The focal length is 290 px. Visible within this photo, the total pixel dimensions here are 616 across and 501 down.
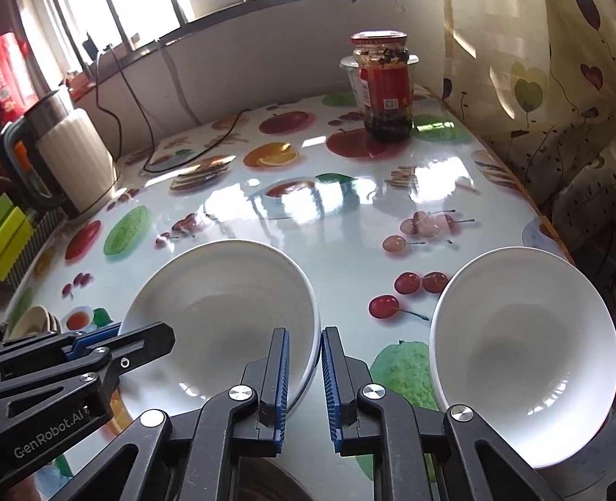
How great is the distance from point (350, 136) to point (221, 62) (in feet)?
1.11

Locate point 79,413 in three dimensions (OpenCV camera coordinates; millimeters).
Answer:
(-73, 52, 58)

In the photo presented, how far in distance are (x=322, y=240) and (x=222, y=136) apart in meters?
0.33

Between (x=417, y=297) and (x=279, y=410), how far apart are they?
5.59 inches

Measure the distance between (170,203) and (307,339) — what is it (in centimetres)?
30.1

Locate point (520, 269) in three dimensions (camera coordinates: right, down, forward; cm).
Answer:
(11.4, 0.9, 12.3)

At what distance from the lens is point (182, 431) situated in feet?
0.20

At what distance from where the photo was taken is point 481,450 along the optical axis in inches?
1.99

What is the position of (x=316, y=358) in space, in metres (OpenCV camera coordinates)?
(0.004, 0.044, 0.111)

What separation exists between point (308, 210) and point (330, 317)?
11.7 centimetres

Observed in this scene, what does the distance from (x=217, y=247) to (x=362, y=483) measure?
158 millimetres

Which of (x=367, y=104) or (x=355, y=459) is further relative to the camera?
(x=367, y=104)

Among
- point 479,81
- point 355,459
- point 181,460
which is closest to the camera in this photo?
point 181,460

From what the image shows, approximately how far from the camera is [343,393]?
3.10 inches

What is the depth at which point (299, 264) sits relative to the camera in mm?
231

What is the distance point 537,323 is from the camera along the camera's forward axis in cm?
12.2

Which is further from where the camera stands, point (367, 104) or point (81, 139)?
point (81, 139)

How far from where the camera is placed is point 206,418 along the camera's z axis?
2.59 inches

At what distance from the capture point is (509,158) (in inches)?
14.49

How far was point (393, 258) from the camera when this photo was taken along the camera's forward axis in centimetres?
21.5

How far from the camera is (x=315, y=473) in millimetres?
126

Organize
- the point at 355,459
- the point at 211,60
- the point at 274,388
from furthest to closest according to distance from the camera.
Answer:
the point at 211,60, the point at 355,459, the point at 274,388

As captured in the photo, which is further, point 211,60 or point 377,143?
point 211,60
